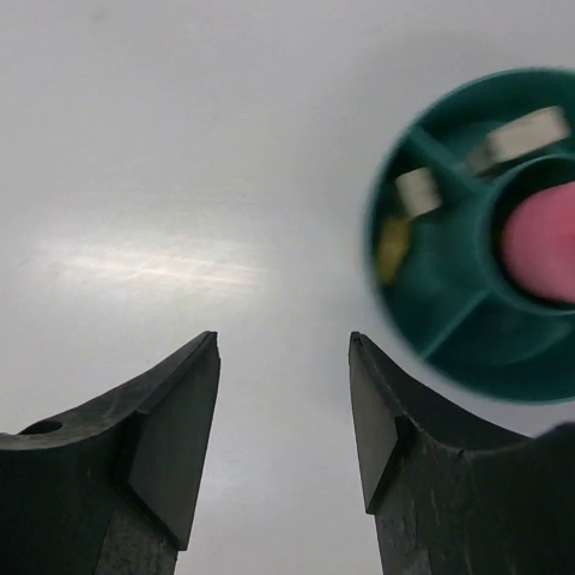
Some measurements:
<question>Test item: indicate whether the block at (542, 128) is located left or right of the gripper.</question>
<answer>From what I can see, right.</answer>
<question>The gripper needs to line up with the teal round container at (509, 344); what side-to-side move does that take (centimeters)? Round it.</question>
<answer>It's 13 centimeters right.</answer>
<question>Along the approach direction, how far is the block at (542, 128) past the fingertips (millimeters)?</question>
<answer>110 millimeters forward.</answer>
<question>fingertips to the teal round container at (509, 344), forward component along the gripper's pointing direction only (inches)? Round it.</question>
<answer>The teal round container at (509, 344): 3 inches.</answer>
